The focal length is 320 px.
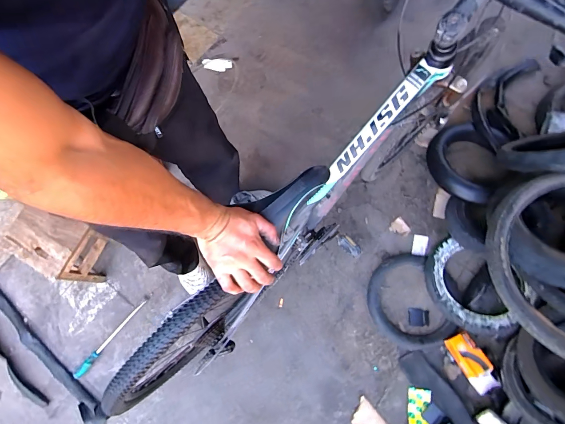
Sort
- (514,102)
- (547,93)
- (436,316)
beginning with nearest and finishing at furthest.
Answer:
(436,316), (547,93), (514,102)

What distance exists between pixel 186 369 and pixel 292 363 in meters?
0.39

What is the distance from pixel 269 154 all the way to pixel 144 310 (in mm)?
826

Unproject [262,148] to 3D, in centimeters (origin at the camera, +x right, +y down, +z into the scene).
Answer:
(-8.9, -28.8, 144.4)

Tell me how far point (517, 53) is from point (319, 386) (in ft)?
5.21

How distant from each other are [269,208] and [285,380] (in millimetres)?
861

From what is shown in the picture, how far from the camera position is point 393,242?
129.5cm

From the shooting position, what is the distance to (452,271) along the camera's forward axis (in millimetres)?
1233

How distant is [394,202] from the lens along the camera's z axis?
132.9cm

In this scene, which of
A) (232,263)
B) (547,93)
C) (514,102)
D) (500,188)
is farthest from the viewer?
(514,102)

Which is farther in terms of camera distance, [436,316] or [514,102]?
[514,102]

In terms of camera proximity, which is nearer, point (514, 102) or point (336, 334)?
point (336, 334)

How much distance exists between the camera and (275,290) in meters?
1.24

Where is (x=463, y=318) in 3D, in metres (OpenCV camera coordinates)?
(0.622, 0.363, 1.095)

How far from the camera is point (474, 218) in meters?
1.13

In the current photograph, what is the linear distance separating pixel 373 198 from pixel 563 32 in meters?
0.89

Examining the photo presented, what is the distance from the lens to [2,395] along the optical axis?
119.3cm

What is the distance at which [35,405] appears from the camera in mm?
1169

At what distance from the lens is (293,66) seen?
1.56m

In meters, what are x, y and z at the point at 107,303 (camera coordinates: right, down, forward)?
(-0.698, 0.364, 1.278)

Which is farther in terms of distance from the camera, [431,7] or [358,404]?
[431,7]

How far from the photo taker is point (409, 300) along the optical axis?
1.22 metres

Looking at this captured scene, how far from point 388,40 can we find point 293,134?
62.5 centimetres
